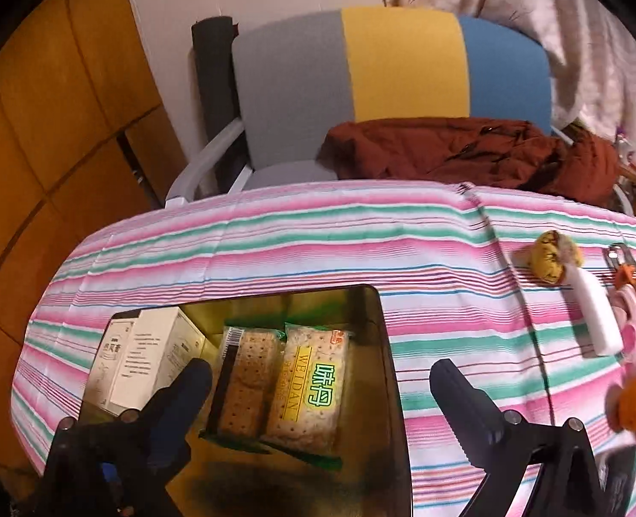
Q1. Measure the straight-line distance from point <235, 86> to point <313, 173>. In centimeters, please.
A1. 45.8 cm

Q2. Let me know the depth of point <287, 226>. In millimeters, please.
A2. 319 mm

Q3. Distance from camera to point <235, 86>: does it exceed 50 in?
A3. no

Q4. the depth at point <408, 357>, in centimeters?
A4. 18.6 cm

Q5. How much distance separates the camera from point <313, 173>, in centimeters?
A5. 79.0 cm

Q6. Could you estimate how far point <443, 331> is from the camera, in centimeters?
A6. 19.4 cm

